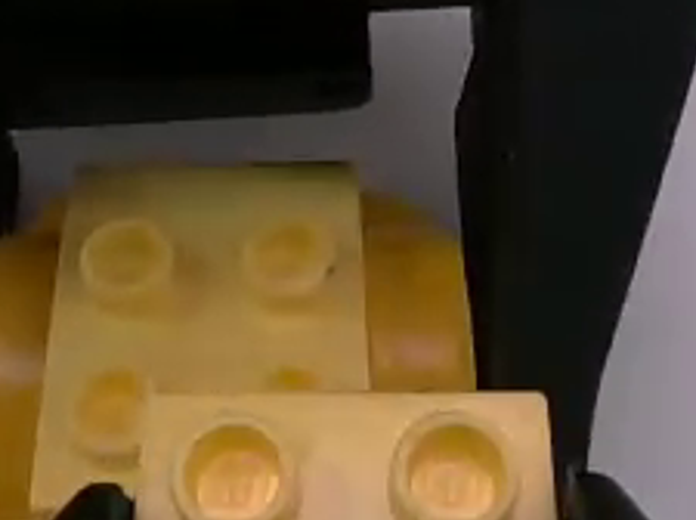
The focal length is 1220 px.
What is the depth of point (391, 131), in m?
0.187
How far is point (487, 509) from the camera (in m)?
0.093
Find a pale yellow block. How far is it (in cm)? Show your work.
Position in the image: (205, 280)
Opposite edges: (52, 341), (364, 331)
Span in the image = √((364 − 52)² + (341 − 331)²) = 312 px
Actual span ≈ 3.1 cm
Depth = focal length × actual span / span in the image = 1220 × 3.1 / 312 = 12.1 cm
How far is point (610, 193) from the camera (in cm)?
11.2
